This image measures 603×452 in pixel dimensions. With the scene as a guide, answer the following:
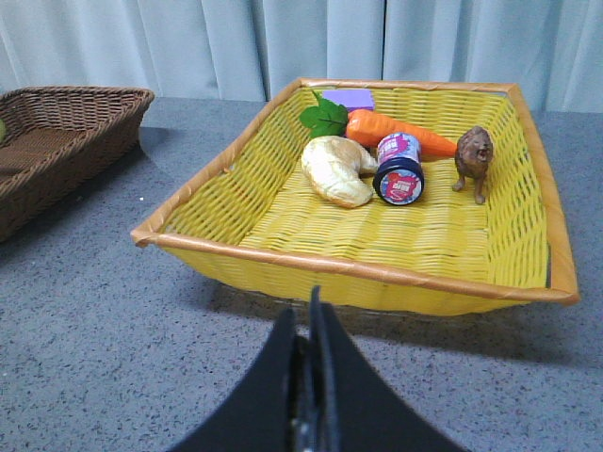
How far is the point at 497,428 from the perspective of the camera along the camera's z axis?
274 millimetres

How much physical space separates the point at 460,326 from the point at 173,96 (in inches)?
26.25

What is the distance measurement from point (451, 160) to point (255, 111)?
0.339 metres

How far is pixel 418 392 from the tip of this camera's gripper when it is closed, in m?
0.211

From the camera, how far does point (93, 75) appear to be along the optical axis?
0.869m

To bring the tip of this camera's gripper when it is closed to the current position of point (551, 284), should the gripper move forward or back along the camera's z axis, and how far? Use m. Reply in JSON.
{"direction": "forward", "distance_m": 0.160}

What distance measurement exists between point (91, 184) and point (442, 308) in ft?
1.432

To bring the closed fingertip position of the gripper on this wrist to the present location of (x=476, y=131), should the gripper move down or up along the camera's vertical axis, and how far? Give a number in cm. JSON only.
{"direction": "up", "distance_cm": 11.0}

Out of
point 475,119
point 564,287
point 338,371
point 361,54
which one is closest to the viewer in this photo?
point 338,371

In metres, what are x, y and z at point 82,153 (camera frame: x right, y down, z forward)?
(-0.239, -0.069, 0.516)

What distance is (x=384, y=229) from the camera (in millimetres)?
437

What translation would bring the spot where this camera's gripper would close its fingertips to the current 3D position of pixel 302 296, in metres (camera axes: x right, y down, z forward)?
(0.000, 0.028, 0.227)

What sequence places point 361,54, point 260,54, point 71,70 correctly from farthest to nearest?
point 71,70, point 260,54, point 361,54

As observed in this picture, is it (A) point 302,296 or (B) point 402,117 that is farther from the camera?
(B) point 402,117

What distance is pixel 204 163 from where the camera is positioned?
0.598 m

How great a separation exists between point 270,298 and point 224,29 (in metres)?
0.515

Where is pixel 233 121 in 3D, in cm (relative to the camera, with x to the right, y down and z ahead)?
(-10.1, -14.3, 71.4)

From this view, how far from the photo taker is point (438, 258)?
393mm

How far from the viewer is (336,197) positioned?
0.462 m

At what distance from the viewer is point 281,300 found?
0.373m

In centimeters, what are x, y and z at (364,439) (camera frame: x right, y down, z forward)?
(0.9, 3.0, 6.3)

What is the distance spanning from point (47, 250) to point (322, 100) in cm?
31.8

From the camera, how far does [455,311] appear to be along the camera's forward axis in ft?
1.024

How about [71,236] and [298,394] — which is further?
[71,236]

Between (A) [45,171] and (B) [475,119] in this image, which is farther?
(B) [475,119]

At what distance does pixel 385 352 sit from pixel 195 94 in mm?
634

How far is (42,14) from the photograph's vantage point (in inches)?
32.25
